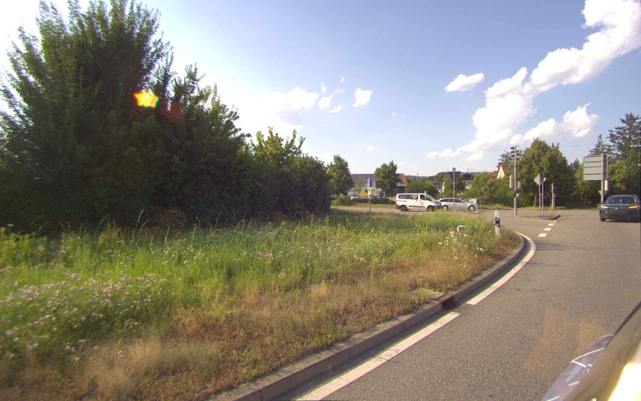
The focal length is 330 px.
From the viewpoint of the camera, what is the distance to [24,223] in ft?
32.4

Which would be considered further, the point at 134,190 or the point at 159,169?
the point at 159,169

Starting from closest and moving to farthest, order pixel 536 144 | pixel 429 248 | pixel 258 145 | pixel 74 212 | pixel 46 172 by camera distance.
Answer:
pixel 429 248, pixel 46 172, pixel 74 212, pixel 258 145, pixel 536 144

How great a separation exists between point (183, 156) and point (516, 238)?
41.4 ft

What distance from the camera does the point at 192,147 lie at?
46.5ft

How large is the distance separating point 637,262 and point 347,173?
58.7m

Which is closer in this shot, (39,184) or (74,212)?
(39,184)

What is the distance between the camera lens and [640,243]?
1049 centimetres

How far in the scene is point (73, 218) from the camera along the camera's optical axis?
10.9 meters

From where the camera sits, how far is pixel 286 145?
67.6 feet

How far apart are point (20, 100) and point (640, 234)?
22933 mm

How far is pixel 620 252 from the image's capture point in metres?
8.81

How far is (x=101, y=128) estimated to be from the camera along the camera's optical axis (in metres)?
12.0

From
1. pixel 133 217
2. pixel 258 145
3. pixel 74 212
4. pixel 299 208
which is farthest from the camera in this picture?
pixel 258 145

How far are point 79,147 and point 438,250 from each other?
10471mm

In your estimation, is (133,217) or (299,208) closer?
(133,217)

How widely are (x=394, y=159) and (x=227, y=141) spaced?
56.1m

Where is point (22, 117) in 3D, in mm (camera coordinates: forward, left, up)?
(9595, 8507, 2215)

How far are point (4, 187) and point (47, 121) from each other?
2.33 metres

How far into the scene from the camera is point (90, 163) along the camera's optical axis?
10.8 metres

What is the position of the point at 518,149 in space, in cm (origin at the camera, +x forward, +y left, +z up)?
(3203, -1960, 439)

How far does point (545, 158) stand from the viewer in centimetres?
4602

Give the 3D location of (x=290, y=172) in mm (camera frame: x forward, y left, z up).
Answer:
(18188, 1400, 1276)
